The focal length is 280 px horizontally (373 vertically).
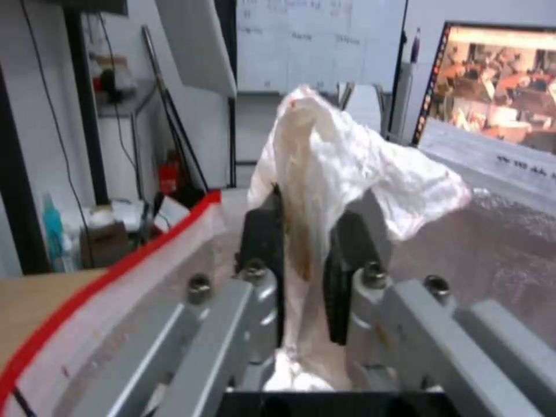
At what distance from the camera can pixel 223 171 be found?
9.977 feet

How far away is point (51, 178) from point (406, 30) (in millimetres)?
3274

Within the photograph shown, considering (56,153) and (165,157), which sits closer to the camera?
(56,153)

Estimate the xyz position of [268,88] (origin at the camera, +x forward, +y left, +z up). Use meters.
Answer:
(2.684, 0.109, 0.842)

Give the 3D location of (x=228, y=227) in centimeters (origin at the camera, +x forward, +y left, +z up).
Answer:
(24.1, 4.4, -1.3)

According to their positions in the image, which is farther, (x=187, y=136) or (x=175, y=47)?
(x=187, y=136)

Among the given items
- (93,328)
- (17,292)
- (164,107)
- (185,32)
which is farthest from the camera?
(164,107)

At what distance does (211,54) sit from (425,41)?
2663mm

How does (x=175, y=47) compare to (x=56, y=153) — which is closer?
(x=56, y=153)

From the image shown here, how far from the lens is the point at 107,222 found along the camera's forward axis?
3.432 feet

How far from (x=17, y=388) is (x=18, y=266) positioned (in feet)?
2.662

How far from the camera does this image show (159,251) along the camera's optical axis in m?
0.187

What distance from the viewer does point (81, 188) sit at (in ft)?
3.823

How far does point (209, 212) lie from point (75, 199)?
44.61 inches

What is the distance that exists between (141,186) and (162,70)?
3.825 feet

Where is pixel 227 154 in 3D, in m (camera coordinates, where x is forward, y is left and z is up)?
(2.996, 0.557, 0.415)

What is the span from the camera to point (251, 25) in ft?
8.249

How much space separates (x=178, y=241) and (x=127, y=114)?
167.7cm

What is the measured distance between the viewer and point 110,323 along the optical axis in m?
0.160

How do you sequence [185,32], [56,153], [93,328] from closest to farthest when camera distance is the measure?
1. [93,328]
2. [56,153]
3. [185,32]

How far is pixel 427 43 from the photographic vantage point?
10.228 feet

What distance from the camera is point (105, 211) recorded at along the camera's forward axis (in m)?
1.064

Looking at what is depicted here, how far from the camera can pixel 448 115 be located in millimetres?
1138
